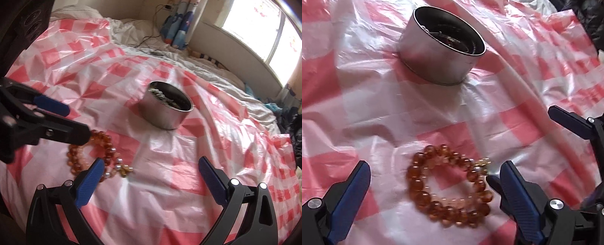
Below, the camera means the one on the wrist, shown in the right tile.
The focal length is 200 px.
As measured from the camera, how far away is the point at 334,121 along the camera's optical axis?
141 mm

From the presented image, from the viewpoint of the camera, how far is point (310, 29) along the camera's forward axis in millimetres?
158

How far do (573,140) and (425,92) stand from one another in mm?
216

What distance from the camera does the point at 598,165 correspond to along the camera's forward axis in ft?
0.470

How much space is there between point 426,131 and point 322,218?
0.124m

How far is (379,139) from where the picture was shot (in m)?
0.153

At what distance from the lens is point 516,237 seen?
0.393 ft

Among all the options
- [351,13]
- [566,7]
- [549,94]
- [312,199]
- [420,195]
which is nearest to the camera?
[312,199]

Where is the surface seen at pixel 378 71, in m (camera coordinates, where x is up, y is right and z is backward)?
(0.049, -0.071, -0.177)

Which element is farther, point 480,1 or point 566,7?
point 566,7

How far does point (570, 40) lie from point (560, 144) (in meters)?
0.676

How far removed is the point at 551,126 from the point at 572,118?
7.5 cm

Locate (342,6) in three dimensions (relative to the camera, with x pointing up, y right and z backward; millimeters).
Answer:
(147, -137, -190)

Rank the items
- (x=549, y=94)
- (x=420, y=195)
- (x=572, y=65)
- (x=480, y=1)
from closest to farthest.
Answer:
(x=420, y=195) → (x=549, y=94) → (x=480, y=1) → (x=572, y=65)

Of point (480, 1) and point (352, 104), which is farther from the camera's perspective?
point (480, 1)

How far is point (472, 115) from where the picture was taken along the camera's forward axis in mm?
215

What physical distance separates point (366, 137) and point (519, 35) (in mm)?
399

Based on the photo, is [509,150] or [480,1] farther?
[480,1]

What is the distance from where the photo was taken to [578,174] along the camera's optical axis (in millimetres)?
233

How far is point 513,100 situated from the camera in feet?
0.874

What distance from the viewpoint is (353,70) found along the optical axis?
0.536ft

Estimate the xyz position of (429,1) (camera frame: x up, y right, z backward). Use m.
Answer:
(0.218, -0.038, -0.309)

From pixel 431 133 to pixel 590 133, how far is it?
159 millimetres
